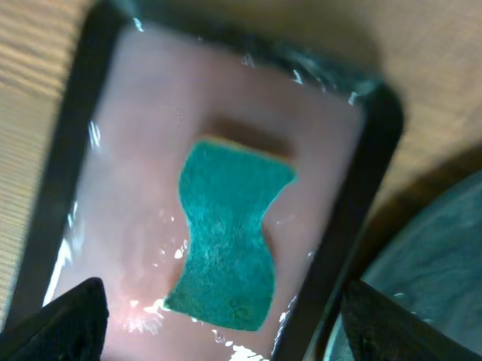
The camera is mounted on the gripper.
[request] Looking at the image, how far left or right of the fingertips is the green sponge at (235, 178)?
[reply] right: 7mm
